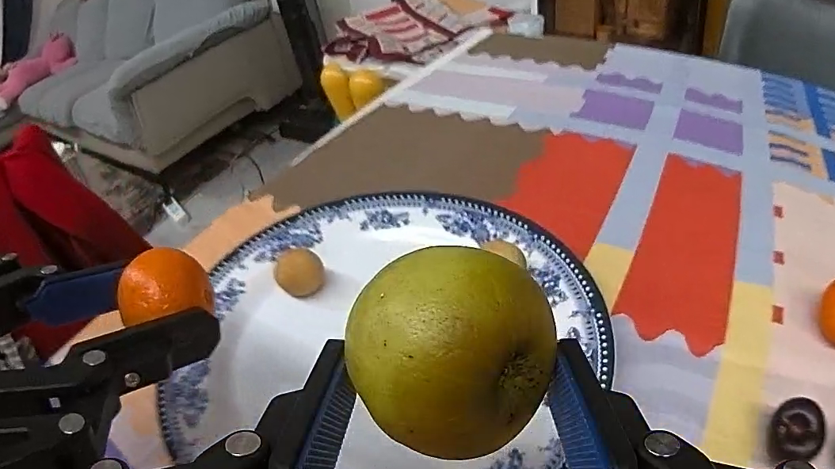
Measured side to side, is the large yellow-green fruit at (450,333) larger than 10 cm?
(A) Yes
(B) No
B
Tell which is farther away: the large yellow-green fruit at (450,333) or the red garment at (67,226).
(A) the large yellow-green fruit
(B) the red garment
B
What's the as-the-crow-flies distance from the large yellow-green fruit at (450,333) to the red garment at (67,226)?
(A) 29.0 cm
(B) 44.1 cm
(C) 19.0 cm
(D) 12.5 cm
B
